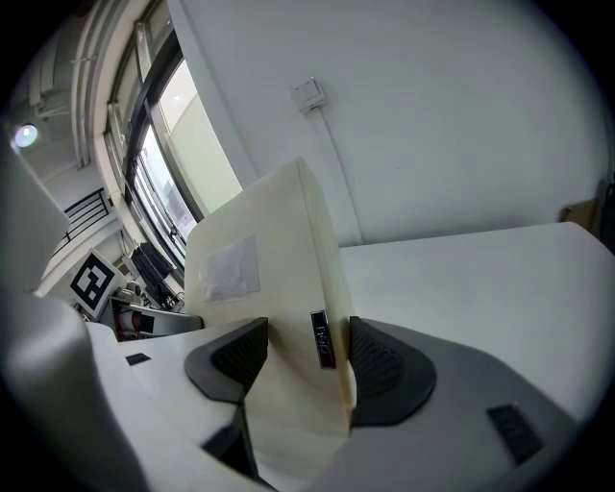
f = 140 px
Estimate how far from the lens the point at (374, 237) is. 49.3 cm.
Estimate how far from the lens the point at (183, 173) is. 98.6 cm.
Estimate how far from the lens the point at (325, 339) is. 8.0 cm.
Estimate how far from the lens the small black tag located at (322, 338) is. 8.1 cm.
